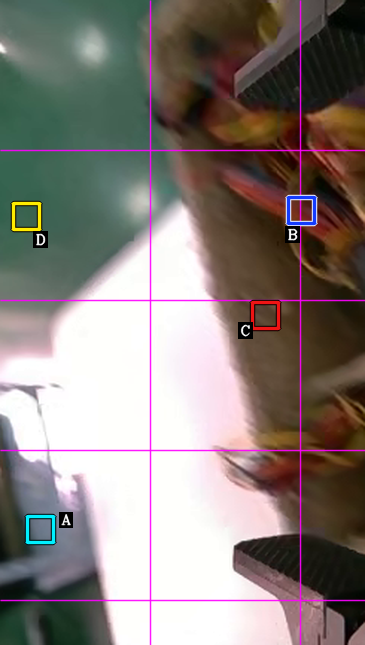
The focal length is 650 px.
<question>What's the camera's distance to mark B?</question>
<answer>Estimated at 1.3 ft.</answer>
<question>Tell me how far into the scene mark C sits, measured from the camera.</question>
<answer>About 1.4 ft from the camera.</answer>
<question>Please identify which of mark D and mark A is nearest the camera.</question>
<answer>Should be mark A.</answer>
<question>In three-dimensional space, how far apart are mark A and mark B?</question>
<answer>About 5.1 ft apart.</answer>
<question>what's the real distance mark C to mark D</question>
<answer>It's about 7.8 ft.</answer>
